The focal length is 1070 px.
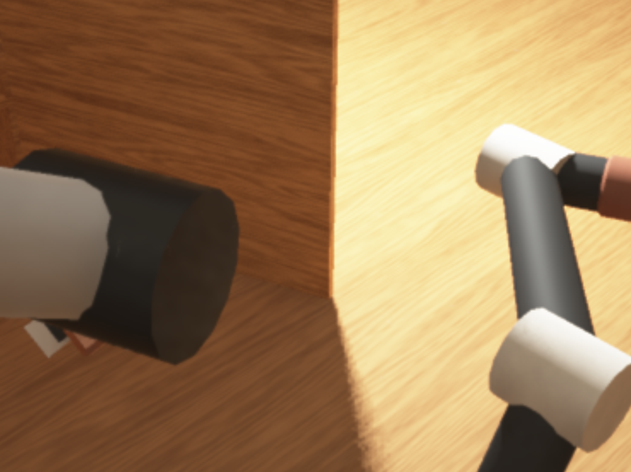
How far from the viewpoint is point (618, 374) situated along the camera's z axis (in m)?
0.640

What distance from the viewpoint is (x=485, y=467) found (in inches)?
27.10

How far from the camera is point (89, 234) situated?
0.483 metres

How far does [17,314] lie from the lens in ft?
1.569

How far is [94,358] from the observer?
4.024 feet

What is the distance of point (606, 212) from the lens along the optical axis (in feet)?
3.121
